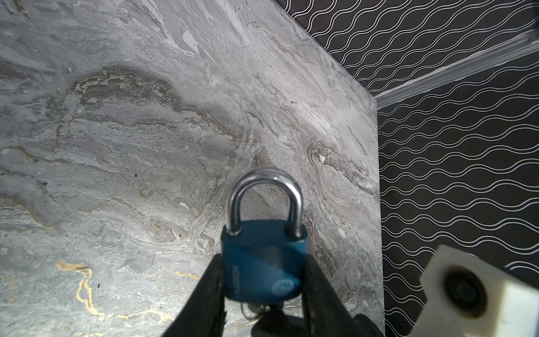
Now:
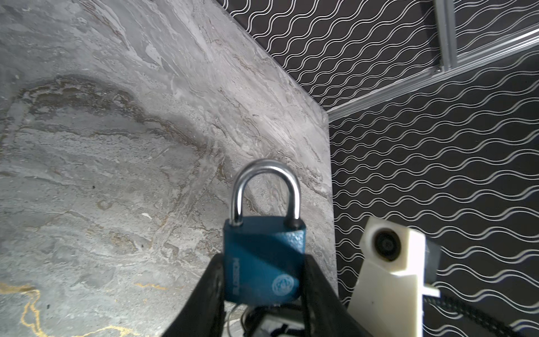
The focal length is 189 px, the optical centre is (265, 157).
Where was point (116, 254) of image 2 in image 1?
[156, 242]
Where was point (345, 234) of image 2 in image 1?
[395, 237]
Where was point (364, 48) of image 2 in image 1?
[430, 15]
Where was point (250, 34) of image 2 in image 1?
[289, 13]
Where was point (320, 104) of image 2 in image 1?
[367, 88]
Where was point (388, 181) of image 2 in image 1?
[456, 179]
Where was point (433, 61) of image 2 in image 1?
[533, 22]
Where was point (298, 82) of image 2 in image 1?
[342, 64]
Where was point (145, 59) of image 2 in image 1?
[182, 46]
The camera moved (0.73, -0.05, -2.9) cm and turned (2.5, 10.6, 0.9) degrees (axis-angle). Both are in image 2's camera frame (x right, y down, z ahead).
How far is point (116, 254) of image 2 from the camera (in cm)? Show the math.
In image 1: (156, 242)
Lens distortion: small, but non-square pixels can throw off triangulation
Depth by eye: about 23.6 cm
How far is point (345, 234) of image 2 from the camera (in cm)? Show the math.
In image 1: (395, 237)
Lens distortion: small
With the camera's turn undone = (395, 237) rotated by (-2.5, -10.6, -0.9) degrees = (352, 237)
Shift in x = 352 - 345 = 7 px, too small to triangulate
Depth by eye: about 66.8 cm
